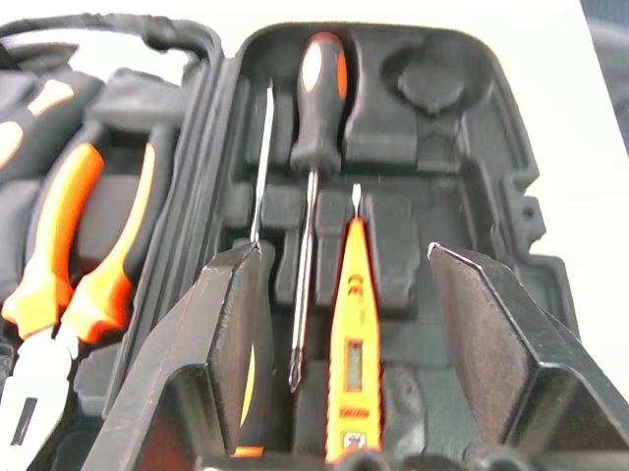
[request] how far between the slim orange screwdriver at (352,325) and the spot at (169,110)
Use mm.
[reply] About 134 mm
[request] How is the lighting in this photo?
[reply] Bright, with a washed-out white background
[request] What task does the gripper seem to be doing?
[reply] Reaching for a tool in a toolbox
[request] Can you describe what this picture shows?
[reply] Two dark gripper fingers reach over an open black tool case that holds screwdrivers, an orange tester and orange-handled pliers on a white surface.
